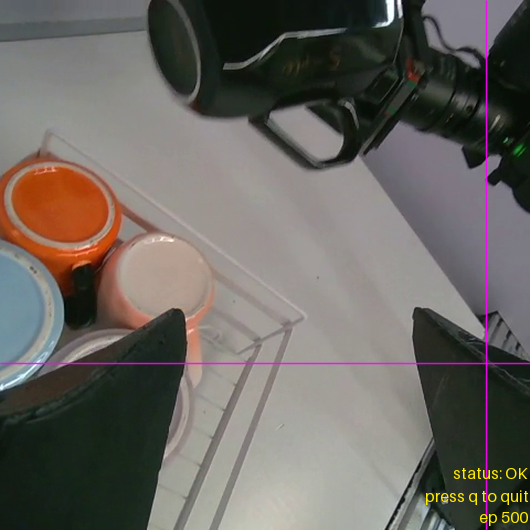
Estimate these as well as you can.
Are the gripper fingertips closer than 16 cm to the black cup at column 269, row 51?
Yes.

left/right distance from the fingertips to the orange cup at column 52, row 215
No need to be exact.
Left: 17 cm.

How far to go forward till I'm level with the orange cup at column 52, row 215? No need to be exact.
14 cm.

